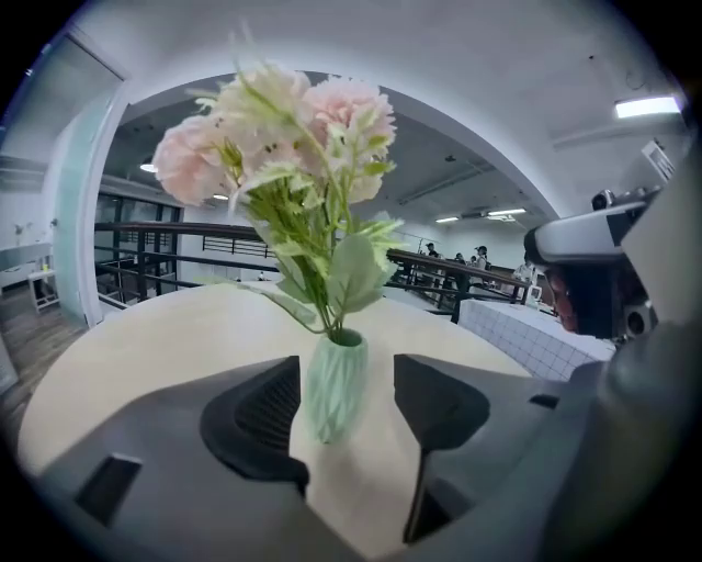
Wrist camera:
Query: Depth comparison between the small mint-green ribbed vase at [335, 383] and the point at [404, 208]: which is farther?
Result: the point at [404, 208]
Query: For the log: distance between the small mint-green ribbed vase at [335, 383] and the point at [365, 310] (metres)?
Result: 0.452 m
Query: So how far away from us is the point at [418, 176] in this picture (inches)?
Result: 152.4 in
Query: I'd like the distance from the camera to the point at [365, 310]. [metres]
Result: 0.561 m
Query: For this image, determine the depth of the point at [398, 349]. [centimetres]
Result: 34.4 cm
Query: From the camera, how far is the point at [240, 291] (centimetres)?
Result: 51.4 cm
